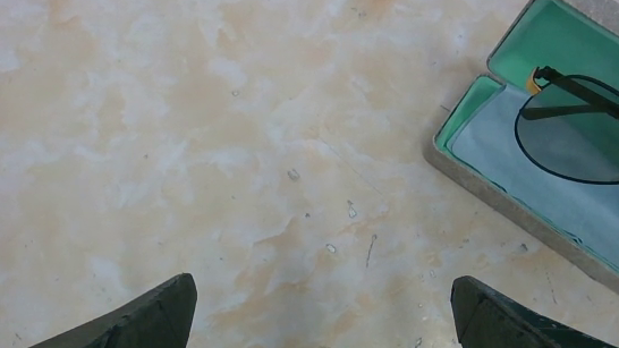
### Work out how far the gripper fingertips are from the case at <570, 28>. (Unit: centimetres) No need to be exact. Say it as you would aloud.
Eighteen centimetres.

